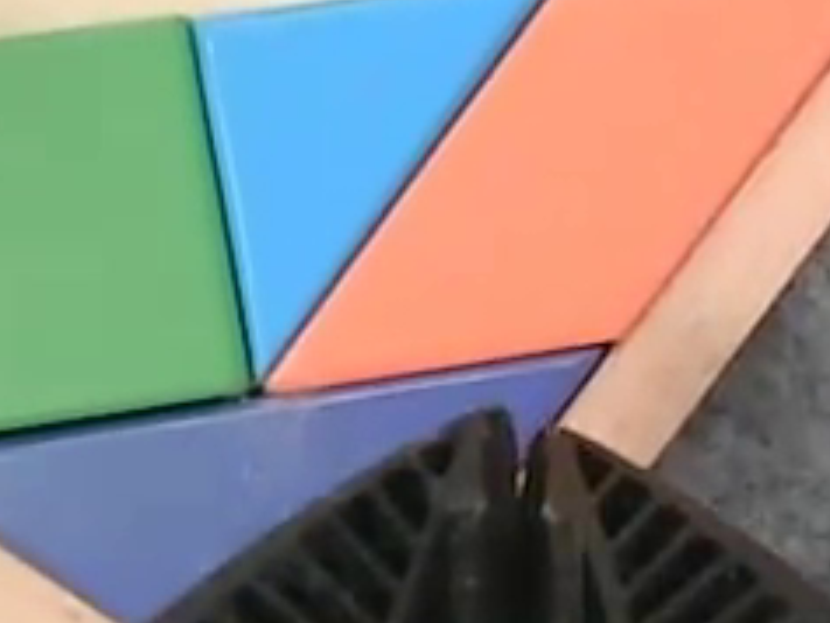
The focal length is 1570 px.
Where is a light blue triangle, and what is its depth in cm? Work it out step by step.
Pixel: (344, 127)
Edges: (198, 22), (407, 175)
Span in pixels = √((407 - 198)² + (175 - 22)²) = 259 px
Real span ≈ 2.4 cm
Distance from the camera = focal length · real span / span in pixels = 1570 · 2.4 / 259 = 14.5 cm
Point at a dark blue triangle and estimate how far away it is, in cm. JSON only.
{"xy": [225, 481], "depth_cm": 15.4}
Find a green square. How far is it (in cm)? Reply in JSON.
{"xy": [15, 222], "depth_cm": 15.0}
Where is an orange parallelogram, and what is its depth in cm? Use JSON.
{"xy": [590, 152], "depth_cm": 15.3}
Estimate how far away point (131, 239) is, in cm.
15.1
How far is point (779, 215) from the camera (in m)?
0.155
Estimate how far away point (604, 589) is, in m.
0.109
